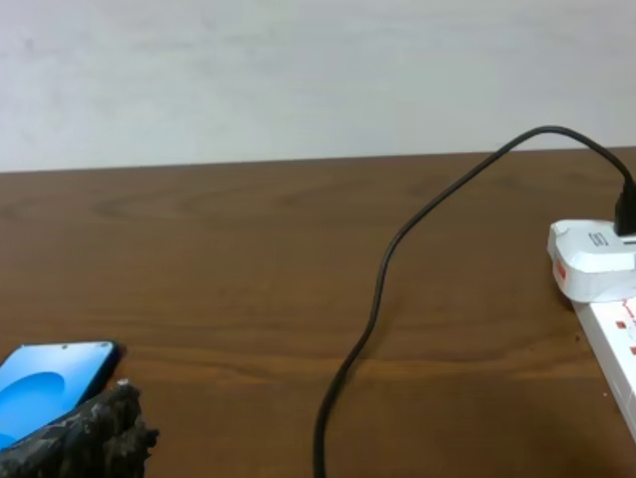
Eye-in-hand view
1. would 89 mm of forward travel leave the gripper short of the phone
yes
2. Right or left: which way to slide the gripper toward the phone?
left
